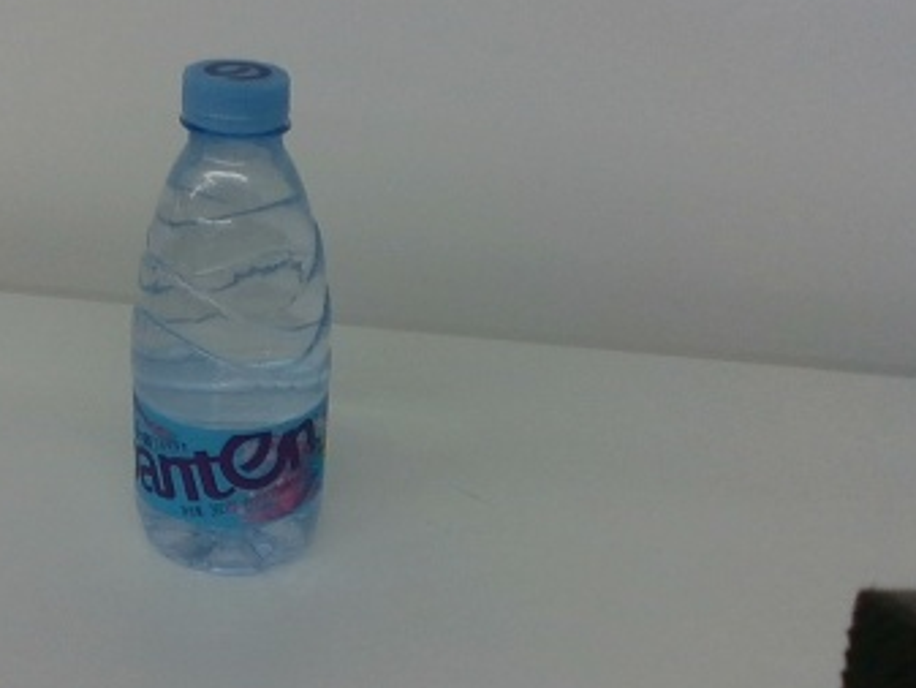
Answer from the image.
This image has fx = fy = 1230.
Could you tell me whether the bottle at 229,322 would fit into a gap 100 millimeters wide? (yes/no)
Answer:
Yes
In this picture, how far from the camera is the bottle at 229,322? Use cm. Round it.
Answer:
36 centimeters
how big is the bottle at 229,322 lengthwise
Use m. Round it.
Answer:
0.16 meters
